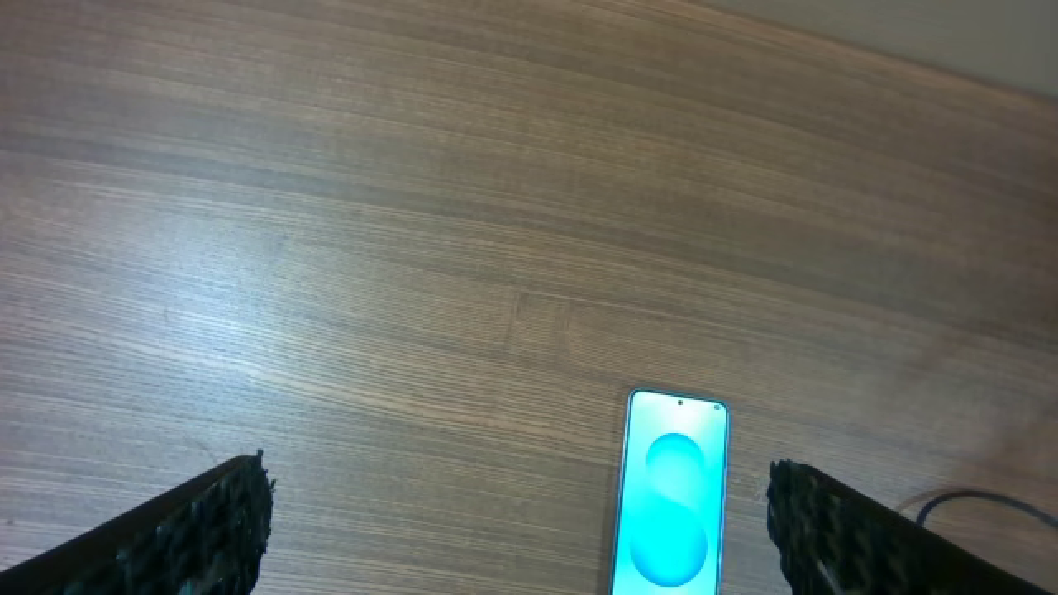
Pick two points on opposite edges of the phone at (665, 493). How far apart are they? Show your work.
Physical size ≈ 7.1 cm
Endpoints: (618, 490), (724, 497)
Size in the image = √((724 - 618)² + (497 - 490)²) = 106 px
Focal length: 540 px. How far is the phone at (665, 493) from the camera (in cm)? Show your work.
Depth = focal length · physical size / size in the image = 540 · 7.1 / 106 = 36.2 cm
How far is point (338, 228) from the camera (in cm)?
37.3
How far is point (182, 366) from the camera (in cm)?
33.8
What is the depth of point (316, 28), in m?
0.409
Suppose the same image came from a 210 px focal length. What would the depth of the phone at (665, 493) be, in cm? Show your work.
Depth = focal length · physical size / size in the image = 210 · 7.1 / 106 = 14.1 cm
